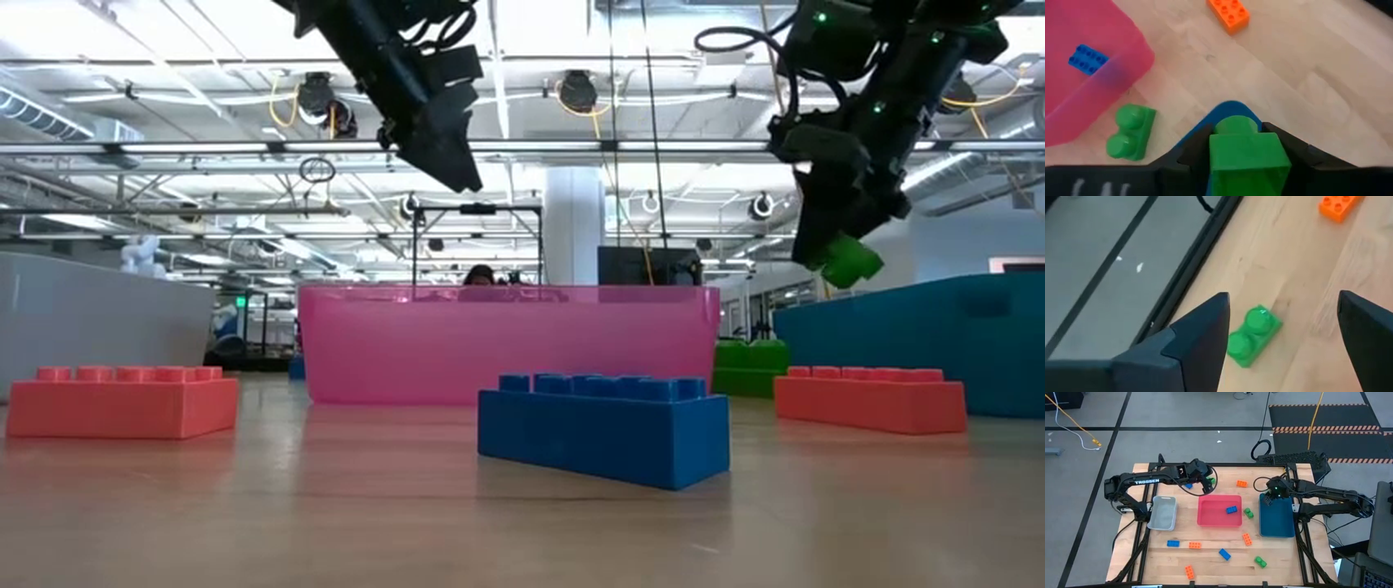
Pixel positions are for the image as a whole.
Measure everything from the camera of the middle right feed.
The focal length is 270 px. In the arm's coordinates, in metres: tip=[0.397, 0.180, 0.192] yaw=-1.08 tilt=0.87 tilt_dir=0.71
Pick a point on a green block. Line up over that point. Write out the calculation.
Green block: pixel (1252, 333)
Where the gripper would land: (1315, 366)
Offset right in the picture ~ -0.060 m
Offset up in the picture ~ 0.031 m
Picture right, in the arm's axes = (cos(yaw), sin(yaw)) = (cos(-1.08), sin(-1.08)) = (0.471, -0.882)
Picture up, in the arm's axes = (-sin(yaw), cos(yaw)) = (0.882, 0.471)
Move = offset right * picture right + offset up * picture up = -0.060 * (0.471, -0.882) + 0.031 * (0.882, 0.471) = (-0.001, 0.068) m
Target = tip + move = (0.397, 0.180) + (-0.001, 0.068) = (0.396, 0.248) m
Distance to move = sqrt((-0.001)**2 + 0.068**2) = 0.068 m
Already lined up (within 0.02 m)? 0.068 >= 0.02, so no
